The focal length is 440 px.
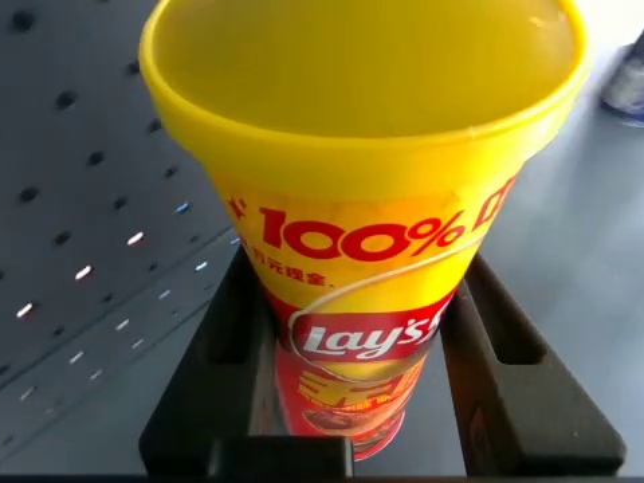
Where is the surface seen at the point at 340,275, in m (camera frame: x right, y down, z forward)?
(0.003, 0.006, 0.070)

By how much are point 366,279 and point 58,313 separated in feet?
0.647

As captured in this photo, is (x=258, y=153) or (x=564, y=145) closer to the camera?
(x=258, y=153)

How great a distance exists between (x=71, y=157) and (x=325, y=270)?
0.148m

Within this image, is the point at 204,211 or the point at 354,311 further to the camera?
the point at 204,211

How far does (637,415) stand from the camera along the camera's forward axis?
235 millimetres

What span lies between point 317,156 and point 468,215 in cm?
2.6

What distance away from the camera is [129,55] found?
16.5 cm

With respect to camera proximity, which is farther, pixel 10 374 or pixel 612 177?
pixel 612 177

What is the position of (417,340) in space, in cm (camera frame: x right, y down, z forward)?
(2.1, 2.2, 9.4)

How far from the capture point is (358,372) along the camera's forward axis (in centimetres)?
9.8

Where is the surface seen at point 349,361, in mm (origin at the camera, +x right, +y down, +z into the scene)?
(6, 26, 94)

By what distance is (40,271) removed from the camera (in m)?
0.193

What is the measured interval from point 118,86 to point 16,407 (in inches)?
6.79

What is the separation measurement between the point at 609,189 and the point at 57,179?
14.64 inches

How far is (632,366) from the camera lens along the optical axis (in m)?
0.252

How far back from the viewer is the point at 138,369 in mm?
254

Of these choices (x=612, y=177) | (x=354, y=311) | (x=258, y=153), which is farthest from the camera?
(x=612, y=177)

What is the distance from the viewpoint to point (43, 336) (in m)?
0.212

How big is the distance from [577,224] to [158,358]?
0.302 m

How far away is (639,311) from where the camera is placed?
0.902ft

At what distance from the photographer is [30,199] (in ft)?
0.566

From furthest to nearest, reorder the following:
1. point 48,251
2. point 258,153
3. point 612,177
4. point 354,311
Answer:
point 612,177 → point 48,251 → point 354,311 → point 258,153
